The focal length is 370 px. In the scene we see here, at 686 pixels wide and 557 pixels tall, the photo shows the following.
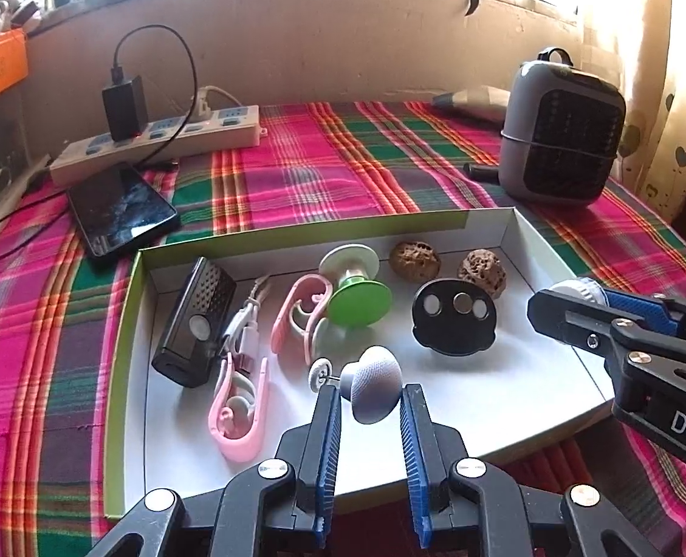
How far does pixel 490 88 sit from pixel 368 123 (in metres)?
0.187

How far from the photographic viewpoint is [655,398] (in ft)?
0.231

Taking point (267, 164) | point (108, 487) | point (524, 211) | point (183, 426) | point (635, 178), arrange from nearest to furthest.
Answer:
point (108, 487) < point (183, 426) < point (524, 211) < point (267, 164) < point (635, 178)

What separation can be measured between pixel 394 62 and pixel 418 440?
565 mm

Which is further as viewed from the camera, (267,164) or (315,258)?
(267,164)

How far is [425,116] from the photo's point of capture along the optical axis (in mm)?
476

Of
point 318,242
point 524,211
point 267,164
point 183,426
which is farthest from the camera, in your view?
point 267,164

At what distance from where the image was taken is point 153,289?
203mm

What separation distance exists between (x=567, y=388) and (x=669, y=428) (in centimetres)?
11.7

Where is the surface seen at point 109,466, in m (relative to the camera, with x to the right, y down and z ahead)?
(-0.087, 0.066, 0.105)

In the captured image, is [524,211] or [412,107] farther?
[412,107]

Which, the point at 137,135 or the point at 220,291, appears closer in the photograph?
the point at 220,291

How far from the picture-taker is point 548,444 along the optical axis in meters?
0.136

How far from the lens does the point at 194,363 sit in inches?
6.23

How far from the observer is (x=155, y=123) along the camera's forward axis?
0.379 metres

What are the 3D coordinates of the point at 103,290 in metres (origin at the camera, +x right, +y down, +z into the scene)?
(-0.162, 0.005, 0.216)

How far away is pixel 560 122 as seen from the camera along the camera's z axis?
0.254 meters

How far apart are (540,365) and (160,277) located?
225mm

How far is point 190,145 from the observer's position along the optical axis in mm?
354

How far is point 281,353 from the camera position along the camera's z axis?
18.5cm

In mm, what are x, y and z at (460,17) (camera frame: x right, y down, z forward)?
(174, -416, 464)

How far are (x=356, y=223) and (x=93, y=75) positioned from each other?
480mm

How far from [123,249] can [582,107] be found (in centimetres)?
37.7
